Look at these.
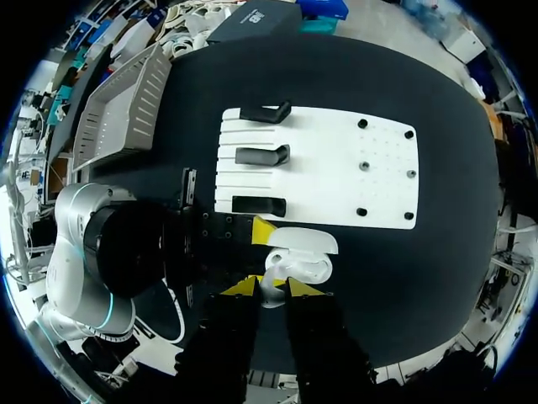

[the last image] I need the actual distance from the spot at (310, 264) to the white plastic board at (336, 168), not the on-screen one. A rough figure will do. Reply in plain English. From the spot at (310, 264) to the white plastic board at (336, 168) it is 143mm.
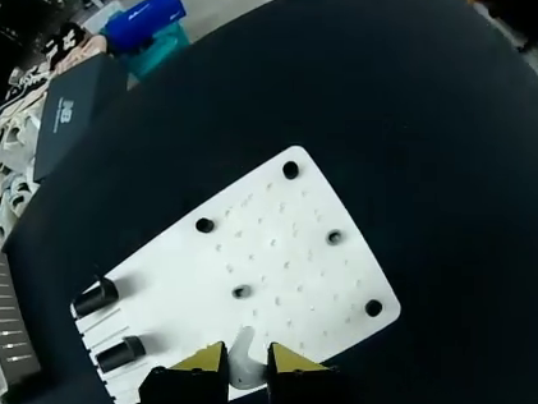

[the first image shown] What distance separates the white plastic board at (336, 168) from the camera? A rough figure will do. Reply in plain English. The white plastic board at (336, 168) is at a depth of 215mm.
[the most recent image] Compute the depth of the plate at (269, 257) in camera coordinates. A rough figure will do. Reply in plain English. The photo places the plate at (269, 257) at a depth of 201mm.
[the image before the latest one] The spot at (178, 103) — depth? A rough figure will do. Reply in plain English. From the lens, the spot at (178, 103) is about 248mm away.
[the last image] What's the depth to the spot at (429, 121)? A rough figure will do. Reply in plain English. The spot at (429, 121) has a depth from the camera of 208mm.
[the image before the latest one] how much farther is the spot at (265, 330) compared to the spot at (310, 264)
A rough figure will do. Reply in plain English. Seen from the camera, the spot at (265, 330) lies further off than the spot at (310, 264) by about 140mm.
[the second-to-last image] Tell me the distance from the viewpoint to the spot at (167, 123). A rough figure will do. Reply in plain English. The distance between the lens and the spot at (167, 123) is 255mm.
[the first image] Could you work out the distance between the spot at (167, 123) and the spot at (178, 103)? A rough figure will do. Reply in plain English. The distance from the spot at (167, 123) to the spot at (178, 103) is 44mm.
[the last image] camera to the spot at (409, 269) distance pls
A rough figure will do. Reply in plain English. The range from the camera to the spot at (409, 269) is 187mm.
